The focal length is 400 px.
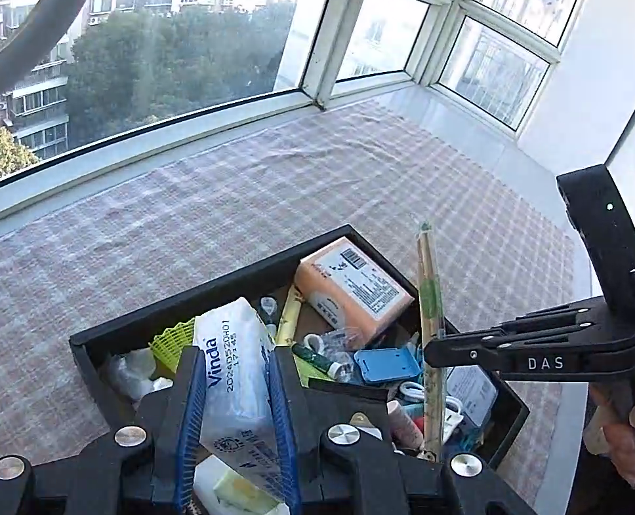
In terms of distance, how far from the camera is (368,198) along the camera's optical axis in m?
0.656

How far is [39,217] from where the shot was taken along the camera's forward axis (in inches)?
15.47

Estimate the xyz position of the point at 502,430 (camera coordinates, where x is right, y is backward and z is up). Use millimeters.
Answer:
(210, -380, -185)

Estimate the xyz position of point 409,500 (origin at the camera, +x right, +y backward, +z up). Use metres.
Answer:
(0.021, -0.070, -0.049)

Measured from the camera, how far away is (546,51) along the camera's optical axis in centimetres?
109.5

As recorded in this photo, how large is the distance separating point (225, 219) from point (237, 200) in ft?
0.150

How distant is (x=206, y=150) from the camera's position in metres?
0.601

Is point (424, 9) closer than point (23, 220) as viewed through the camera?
No

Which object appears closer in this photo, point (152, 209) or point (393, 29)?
point (152, 209)

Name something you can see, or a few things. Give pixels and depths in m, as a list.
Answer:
- tray (88, 343): 0.276 m

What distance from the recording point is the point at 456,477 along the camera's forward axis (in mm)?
70

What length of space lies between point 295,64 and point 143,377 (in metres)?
0.707

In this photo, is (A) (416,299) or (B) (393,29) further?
(B) (393,29)

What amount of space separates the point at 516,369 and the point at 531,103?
1387 mm

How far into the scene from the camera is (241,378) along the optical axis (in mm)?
115

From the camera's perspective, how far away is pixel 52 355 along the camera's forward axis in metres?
0.297

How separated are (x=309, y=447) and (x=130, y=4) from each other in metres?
0.523

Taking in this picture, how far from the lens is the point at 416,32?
47.88 inches
